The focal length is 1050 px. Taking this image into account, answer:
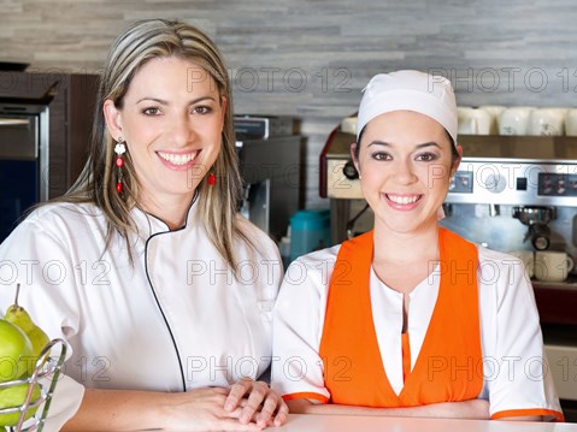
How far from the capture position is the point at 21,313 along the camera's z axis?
129cm

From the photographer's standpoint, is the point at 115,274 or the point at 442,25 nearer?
the point at 115,274

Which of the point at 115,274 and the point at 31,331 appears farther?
the point at 115,274

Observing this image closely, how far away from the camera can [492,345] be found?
184cm

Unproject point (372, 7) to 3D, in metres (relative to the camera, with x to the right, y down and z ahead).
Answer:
(0.29, -0.71, 3.58)

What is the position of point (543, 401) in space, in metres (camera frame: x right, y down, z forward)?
(0.44, 0.32, 1.79)

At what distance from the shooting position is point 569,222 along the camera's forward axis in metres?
3.08

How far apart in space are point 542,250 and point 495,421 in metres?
1.45

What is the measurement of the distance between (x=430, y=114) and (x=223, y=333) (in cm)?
54

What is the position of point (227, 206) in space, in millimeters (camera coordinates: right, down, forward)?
(-118, -19, 2016)

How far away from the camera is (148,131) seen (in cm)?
188

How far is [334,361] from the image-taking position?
6.03 feet

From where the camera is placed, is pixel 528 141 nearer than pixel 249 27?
Yes

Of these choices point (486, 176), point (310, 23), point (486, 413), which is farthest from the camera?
point (310, 23)

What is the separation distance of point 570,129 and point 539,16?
459 millimetres

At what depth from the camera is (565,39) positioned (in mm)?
3385

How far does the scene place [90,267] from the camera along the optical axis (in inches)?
71.5

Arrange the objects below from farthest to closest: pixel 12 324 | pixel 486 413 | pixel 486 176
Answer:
pixel 486 176
pixel 486 413
pixel 12 324

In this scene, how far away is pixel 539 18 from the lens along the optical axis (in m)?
3.41

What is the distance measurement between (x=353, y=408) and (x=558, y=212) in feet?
5.02

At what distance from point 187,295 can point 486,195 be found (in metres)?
1.36

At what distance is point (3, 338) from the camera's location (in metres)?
1.18

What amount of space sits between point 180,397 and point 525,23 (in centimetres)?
221
